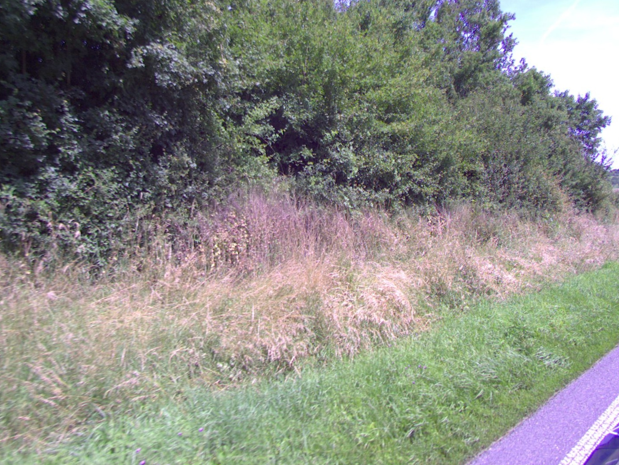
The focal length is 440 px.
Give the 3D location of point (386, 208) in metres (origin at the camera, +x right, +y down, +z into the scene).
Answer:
(1.95, -0.59, 11.39)

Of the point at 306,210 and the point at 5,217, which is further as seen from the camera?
the point at 306,210

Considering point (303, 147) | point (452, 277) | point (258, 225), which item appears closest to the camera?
point (452, 277)

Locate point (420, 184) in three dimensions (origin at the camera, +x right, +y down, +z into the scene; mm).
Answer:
(2929, -1227, 11898)

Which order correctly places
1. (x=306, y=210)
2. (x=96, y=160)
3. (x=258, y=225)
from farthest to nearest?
(x=306, y=210)
(x=258, y=225)
(x=96, y=160)

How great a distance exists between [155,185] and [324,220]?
3544 mm

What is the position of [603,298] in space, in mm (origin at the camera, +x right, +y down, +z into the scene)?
(4838, 1048, 7709)

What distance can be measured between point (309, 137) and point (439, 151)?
4.78 meters

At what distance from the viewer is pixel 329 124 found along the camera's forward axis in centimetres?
978

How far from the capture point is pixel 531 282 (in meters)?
9.87

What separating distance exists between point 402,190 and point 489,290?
3.72 m

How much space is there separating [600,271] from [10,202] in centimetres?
1291

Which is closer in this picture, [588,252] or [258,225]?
[258,225]

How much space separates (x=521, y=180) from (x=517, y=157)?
0.91 metres

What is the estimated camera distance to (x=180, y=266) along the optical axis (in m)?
5.68

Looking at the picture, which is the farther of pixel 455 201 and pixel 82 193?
pixel 455 201

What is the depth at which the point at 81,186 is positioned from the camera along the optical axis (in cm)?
574

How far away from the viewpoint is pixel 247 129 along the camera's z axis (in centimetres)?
845

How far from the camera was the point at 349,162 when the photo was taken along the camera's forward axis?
9638mm

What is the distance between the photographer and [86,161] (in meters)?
5.82

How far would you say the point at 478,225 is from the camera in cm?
1422

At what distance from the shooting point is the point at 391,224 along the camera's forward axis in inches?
445

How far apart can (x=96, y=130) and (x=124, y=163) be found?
604mm
